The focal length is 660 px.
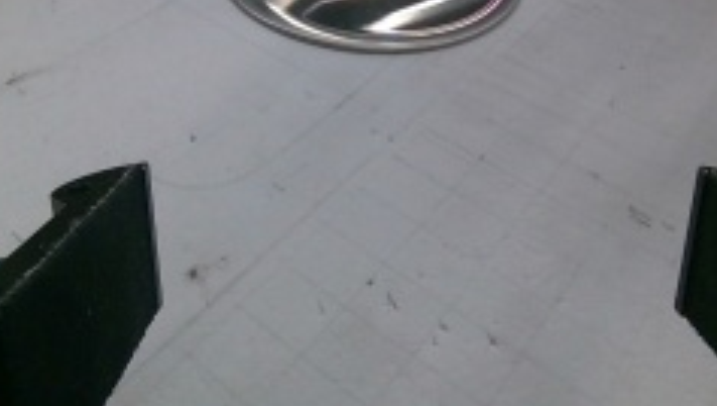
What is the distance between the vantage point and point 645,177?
9.39 inches

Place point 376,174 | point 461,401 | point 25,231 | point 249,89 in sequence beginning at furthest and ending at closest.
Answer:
point 249,89, point 376,174, point 25,231, point 461,401

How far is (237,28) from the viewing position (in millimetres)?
282

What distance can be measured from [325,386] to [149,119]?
0.123m

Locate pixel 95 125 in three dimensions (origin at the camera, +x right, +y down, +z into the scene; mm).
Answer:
(-96, -28, 238)

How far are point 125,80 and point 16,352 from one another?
20.7 cm

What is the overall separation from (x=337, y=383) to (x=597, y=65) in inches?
7.30

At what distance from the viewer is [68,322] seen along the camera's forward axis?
0.251 ft

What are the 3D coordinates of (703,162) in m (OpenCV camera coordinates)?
(0.130, -0.016, 0.246)

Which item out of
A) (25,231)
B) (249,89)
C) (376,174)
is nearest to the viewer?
(25,231)

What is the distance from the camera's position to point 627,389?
7.23 inches

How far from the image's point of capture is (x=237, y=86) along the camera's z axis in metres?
0.257

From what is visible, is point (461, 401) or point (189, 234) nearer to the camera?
point (461, 401)

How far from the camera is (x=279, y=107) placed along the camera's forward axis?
0.251 metres

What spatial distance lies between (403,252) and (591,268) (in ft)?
0.197

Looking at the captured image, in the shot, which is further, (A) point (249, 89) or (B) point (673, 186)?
(A) point (249, 89)

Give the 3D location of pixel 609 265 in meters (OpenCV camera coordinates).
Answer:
(0.080, 0.020, 0.211)

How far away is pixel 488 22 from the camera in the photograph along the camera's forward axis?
294mm

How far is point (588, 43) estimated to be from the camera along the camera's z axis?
29.3 centimetres

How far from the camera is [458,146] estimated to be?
0.796 feet

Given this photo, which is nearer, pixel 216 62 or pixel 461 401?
pixel 461 401

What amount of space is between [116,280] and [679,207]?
7.99 inches

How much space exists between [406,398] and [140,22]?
198 millimetres
